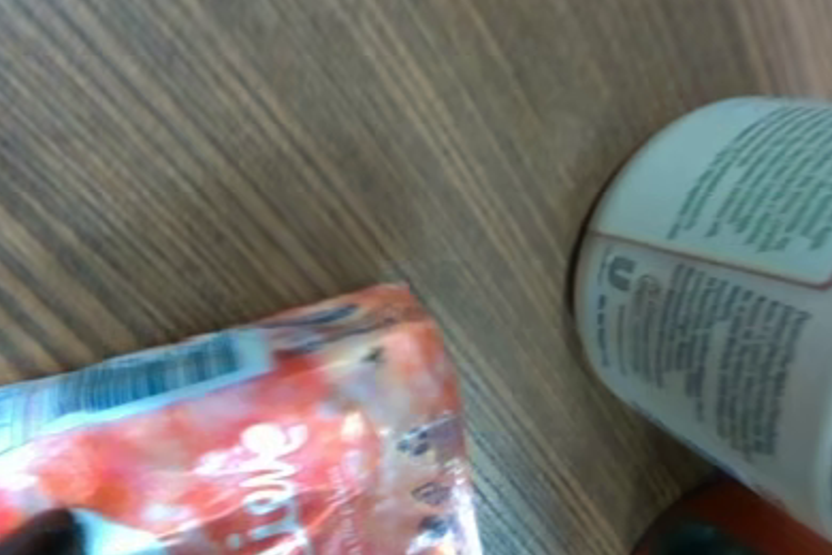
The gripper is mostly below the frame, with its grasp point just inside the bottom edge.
Next target the jar at <818, 261>: what gripper-frame move gets the fingertips there?
a) left: 2 inches, up: 2 inches and forward: 0 inches b) right: 2 inches, up: 2 inches and forward: 0 inches c) right: 2 inches, down: 2 inches and forward: 0 inches d) left: 2 inches, down: 2 inches and forward: 0 inches
Answer: b
